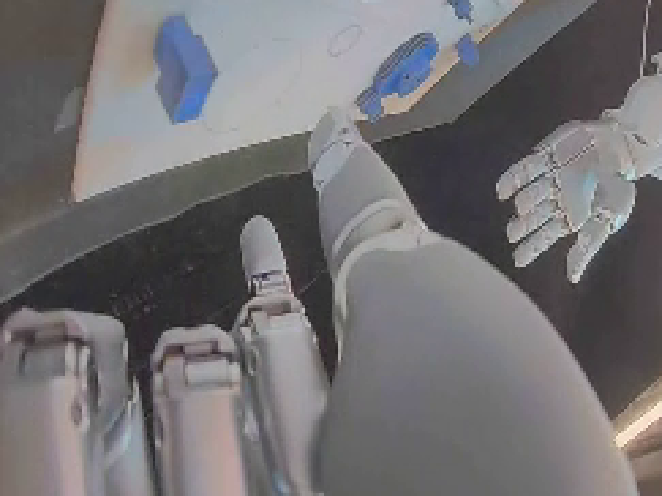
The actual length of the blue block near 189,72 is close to 3.0 centimetres.
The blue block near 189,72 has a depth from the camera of 10.2 centimetres.
